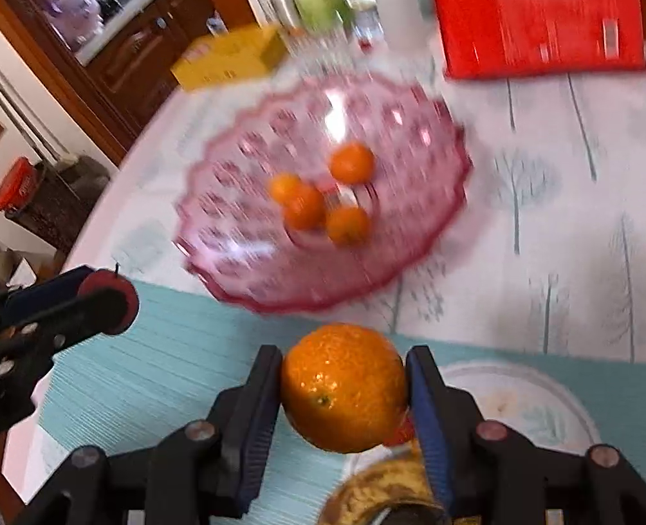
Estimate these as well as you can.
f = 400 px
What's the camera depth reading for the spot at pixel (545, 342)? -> 0.273 m.
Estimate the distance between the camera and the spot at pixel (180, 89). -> 0.632 m.
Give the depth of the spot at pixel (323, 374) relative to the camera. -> 0.104 m.
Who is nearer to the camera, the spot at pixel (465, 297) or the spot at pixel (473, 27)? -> The spot at pixel (465, 297).
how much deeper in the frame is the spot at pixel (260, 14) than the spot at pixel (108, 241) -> 0.096 m.
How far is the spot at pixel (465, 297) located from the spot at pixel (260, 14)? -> 0.584 m.
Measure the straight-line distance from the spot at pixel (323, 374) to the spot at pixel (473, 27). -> 0.428 m.
